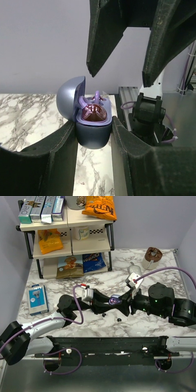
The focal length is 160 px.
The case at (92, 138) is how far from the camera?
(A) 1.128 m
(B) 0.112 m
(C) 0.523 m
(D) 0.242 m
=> B
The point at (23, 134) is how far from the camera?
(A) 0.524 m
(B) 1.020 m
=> A
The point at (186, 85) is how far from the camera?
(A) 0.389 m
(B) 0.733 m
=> B
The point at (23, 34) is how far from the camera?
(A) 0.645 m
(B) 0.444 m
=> A
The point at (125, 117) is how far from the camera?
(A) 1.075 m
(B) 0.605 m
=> B
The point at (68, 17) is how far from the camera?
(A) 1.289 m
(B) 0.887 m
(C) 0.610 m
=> C
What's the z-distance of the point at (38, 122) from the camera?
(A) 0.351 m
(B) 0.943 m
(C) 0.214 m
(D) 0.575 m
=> D
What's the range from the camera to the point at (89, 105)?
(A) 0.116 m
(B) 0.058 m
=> A
